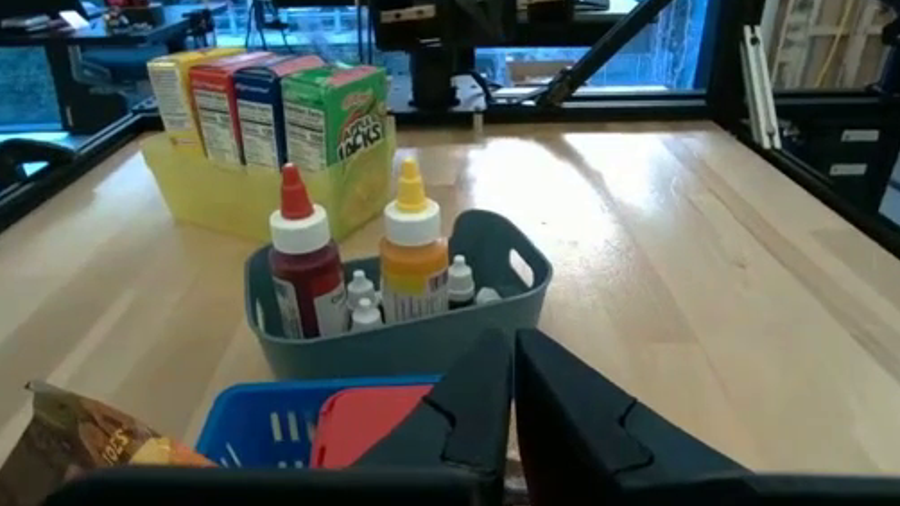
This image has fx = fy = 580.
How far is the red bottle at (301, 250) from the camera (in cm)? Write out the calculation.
Real size ≈ 3.2 cm
Edges: (270, 256), (335, 245)
Size in pixels = √((335 − 270)² + (256 − 245)²) = 66 px
Depth = focal length × real size / size in pixels = 580 × 3.2 / 66 = 28.1 cm
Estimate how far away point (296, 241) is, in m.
0.27
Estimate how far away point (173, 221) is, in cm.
49.5
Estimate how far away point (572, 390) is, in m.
0.08
